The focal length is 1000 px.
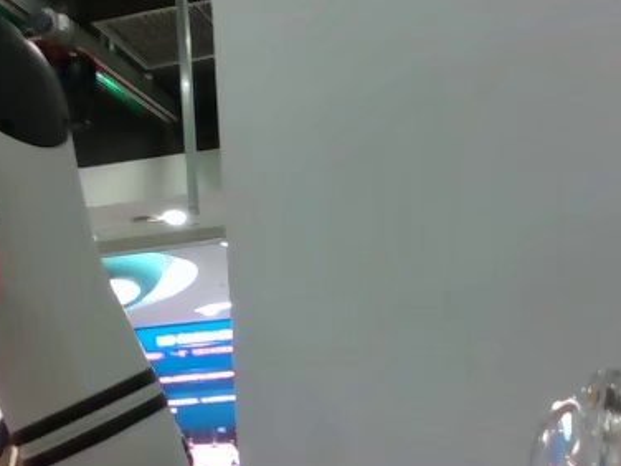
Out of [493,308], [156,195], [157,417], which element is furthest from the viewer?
[156,195]

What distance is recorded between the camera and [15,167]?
424 mm

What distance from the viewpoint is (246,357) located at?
0.792 metres

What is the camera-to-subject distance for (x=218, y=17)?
0.843m

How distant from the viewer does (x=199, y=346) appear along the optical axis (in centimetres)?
489.0

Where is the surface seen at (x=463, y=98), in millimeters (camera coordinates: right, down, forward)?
(116, -102, 763)

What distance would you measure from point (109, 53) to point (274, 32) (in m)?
4.119

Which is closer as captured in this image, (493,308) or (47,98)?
(47,98)

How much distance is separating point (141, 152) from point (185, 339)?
939 mm

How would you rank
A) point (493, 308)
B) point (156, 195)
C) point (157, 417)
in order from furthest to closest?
point (156, 195) → point (493, 308) → point (157, 417)

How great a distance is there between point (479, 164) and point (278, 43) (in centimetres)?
19.7

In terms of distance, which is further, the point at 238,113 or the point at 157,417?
the point at 238,113

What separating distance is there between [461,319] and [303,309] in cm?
12.5

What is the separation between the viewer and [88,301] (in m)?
0.436

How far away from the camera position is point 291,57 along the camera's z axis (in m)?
0.816

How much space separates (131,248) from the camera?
4482 millimetres

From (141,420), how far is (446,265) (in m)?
0.364

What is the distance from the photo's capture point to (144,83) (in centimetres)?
489.8

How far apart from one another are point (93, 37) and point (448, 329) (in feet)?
13.951

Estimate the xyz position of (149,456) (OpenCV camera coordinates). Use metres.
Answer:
(-0.071, 0.098, 0.438)

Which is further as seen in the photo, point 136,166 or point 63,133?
point 136,166

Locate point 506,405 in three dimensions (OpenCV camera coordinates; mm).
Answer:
(142, 125, 723)

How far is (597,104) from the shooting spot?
0.729 m
